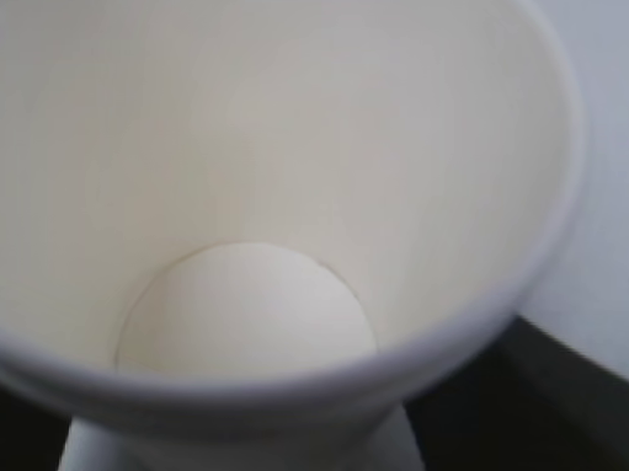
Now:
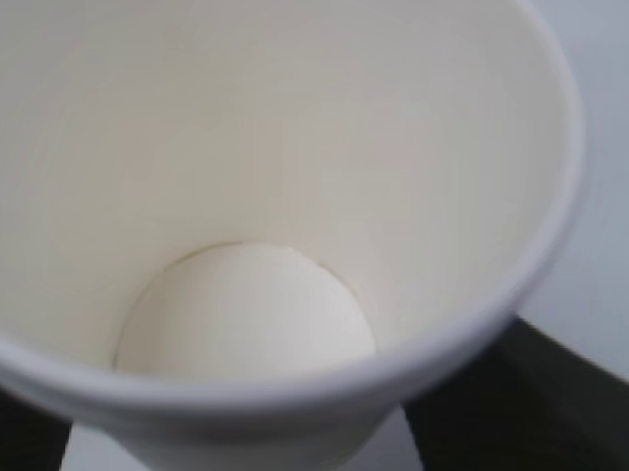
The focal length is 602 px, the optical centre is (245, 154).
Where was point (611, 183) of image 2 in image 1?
out of view
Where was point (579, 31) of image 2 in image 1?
out of view
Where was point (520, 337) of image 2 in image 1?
on the gripper
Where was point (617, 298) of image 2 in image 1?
out of view
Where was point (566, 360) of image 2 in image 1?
on the gripper
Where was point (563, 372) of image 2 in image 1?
on the gripper
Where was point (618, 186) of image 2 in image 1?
out of view
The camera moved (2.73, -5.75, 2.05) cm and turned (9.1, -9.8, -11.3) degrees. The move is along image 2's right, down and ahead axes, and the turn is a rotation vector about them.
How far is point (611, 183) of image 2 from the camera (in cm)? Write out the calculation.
Same point in image 1: out of view, so can't triangulate
Estimated depth ≈ 25.0 cm
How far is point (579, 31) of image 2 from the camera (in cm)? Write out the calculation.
Same point in image 1: out of view, so can't triangulate
Estimated depth ≈ 36.2 cm
